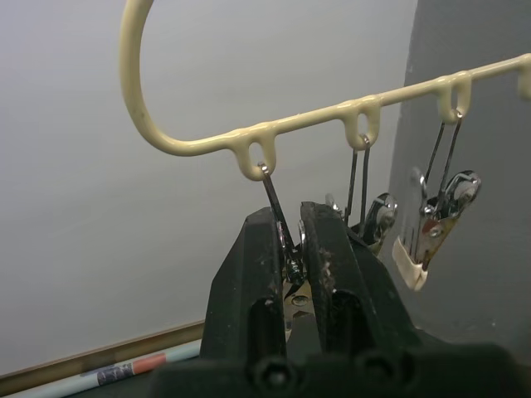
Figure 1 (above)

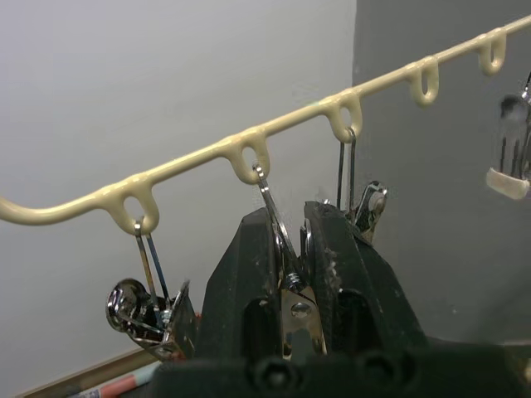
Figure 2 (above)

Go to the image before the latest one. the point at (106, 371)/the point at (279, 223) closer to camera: point at (279, 223)
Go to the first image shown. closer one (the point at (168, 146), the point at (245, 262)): point at (245, 262)
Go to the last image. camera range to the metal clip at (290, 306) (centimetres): 8.3
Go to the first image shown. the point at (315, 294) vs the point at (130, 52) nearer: point at (315, 294)
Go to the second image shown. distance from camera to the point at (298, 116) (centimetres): 10.8
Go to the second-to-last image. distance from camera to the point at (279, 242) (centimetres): 8.5
